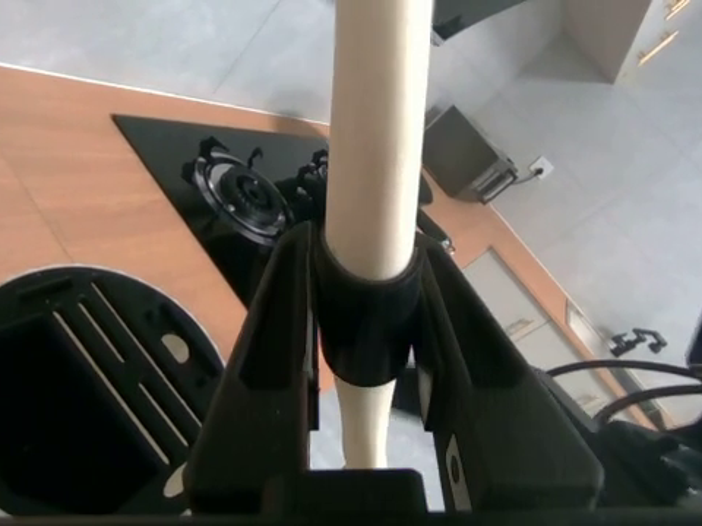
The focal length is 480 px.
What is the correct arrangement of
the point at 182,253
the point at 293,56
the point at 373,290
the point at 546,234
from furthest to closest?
the point at 546,234 > the point at 293,56 > the point at 182,253 > the point at 373,290

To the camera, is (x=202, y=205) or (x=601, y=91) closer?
(x=202, y=205)

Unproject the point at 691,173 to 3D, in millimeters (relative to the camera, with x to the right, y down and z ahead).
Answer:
(1201, -318, 1740)

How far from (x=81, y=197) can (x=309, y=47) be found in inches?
21.32

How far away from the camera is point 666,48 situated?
5.673 ft

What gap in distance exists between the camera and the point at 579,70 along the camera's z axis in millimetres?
1846

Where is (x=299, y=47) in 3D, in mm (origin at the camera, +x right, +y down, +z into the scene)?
(-97, -399, 879)

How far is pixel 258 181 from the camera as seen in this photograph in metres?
0.77

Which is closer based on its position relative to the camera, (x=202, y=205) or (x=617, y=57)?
(x=202, y=205)

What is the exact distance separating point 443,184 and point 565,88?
65.3 cm

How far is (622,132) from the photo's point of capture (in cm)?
181.1

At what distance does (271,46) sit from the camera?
0.83 metres

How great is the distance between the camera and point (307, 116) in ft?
3.69

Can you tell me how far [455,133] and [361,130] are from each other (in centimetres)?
171.1

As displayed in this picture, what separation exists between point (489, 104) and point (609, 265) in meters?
0.79

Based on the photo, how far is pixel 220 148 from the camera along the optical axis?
74.3 cm

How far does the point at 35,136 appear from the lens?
537mm
